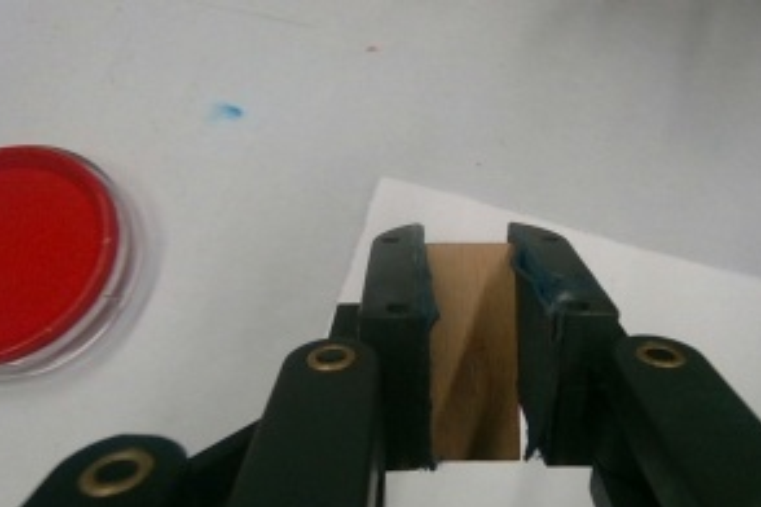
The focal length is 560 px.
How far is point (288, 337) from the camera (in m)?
0.183
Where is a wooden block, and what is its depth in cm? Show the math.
Location: (474, 360)
Opposite edges: (469, 243), (476, 460)
Span in pixels = √((476 − 469)² + (460 − 243)²) = 217 px
Physical span ≈ 3.7 cm
Distance = focal length × physical span ÷ span in pixels = 560 × 3.7 ÷ 217 = 9.5 cm
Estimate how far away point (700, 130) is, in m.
0.205
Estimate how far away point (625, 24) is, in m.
0.220
